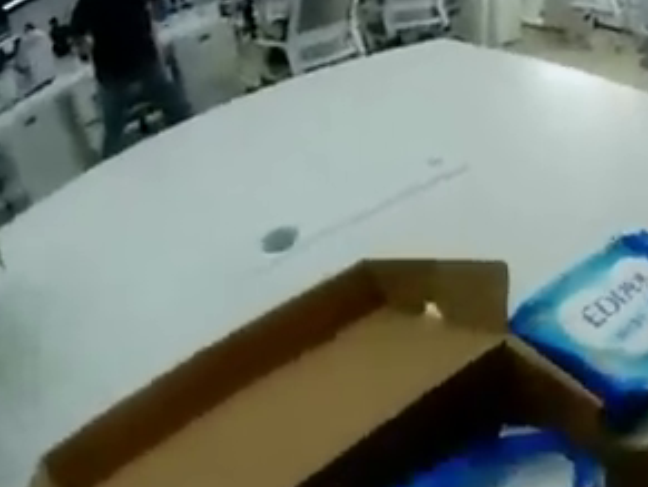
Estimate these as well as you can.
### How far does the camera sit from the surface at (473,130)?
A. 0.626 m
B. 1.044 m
A. 0.626 m

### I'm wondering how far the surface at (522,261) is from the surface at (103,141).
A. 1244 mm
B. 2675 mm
B. 2675 mm

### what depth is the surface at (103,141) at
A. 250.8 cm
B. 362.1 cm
A. 250.8 cm

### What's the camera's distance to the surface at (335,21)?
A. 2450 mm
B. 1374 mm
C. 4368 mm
A. 2450 mm

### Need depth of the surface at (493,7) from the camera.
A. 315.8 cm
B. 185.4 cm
A. 315.8 cm

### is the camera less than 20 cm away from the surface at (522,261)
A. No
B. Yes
A. No

